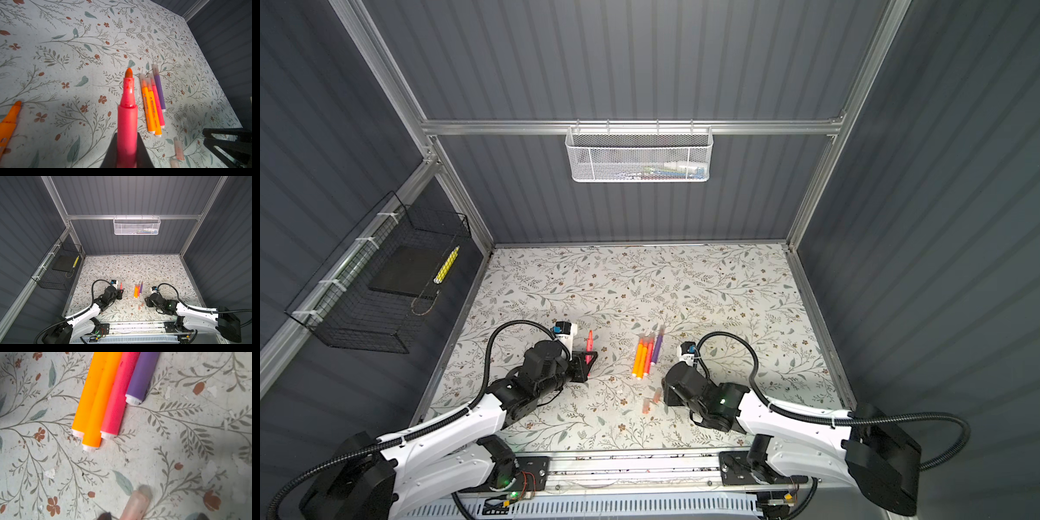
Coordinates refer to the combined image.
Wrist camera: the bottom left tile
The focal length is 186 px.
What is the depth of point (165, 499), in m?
0.145
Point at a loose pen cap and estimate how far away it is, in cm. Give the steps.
Location: (131, 516)
Edges: (123, 510), (141, 519)
Apparent size = sqrt((141 - 123)^2 + (519 - 510)^2) = 20 px
True size ≈ 1.6 cm
Depth = focal length * true size / apparent size = 186 * 1.6 / 20 = 14.9 cm
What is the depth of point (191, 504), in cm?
13.8
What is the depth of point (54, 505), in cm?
18.5
